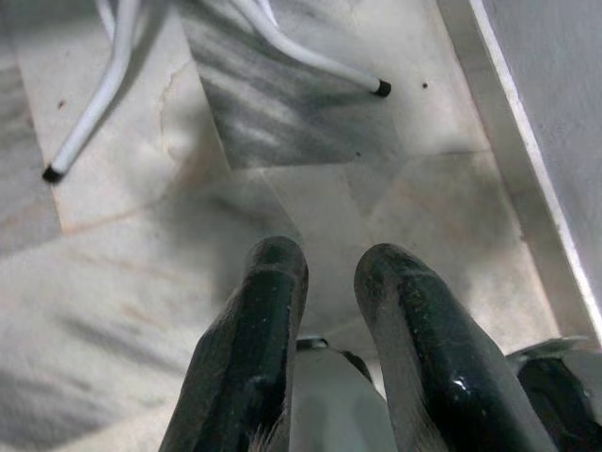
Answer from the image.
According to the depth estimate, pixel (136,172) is 61.5 centimeters from the camera.
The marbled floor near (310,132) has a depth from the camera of 66.1 centimeters.
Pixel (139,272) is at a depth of 60.4 centimeters.
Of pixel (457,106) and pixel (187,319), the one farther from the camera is pixel (457,106).
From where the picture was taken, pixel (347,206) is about 65.8 centimeters away.
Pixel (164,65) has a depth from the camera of 63.5 centimeters.
